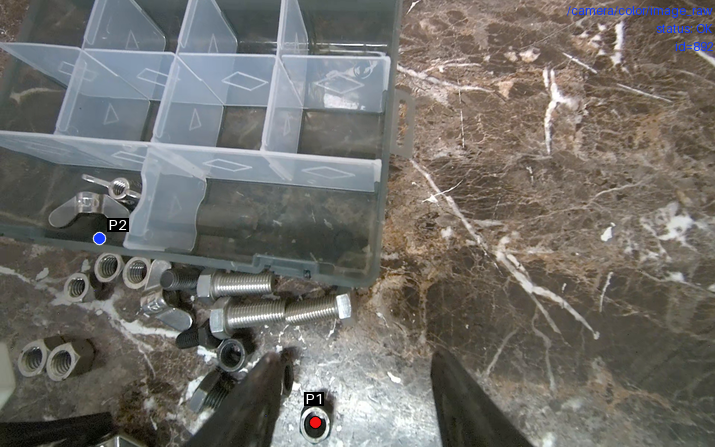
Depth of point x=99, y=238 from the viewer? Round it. About 20 cm.
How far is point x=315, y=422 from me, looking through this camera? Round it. About 17 cm.
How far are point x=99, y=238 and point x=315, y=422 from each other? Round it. About 22 cm.
